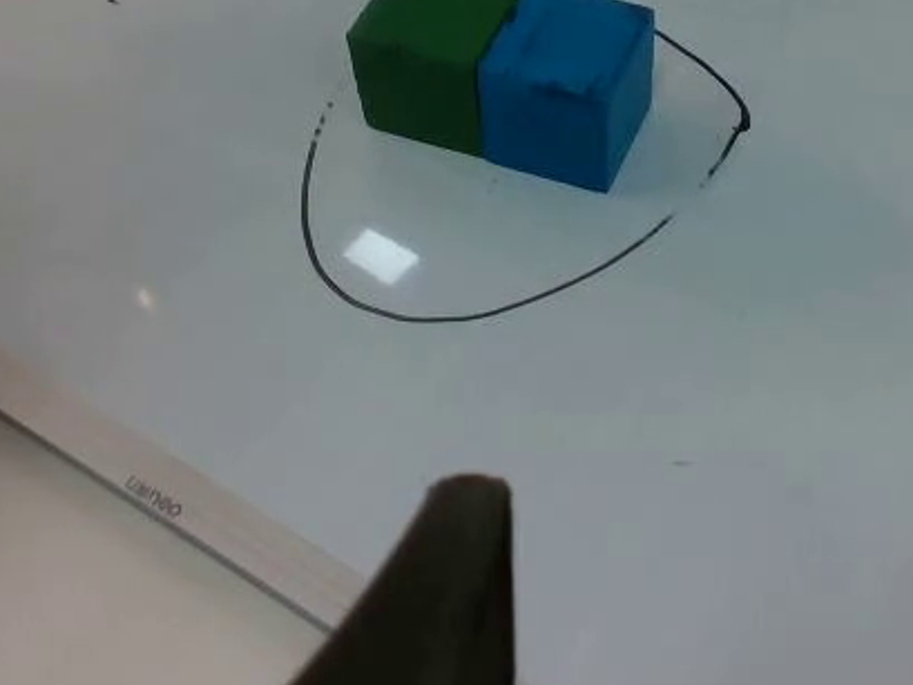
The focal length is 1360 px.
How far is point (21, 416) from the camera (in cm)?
44.4
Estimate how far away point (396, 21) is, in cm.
48.7
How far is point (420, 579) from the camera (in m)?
0.10
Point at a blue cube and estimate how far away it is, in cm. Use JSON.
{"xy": [563, 74], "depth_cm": 46.6}
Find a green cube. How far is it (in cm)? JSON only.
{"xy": [420, 41], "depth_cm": 48.0}
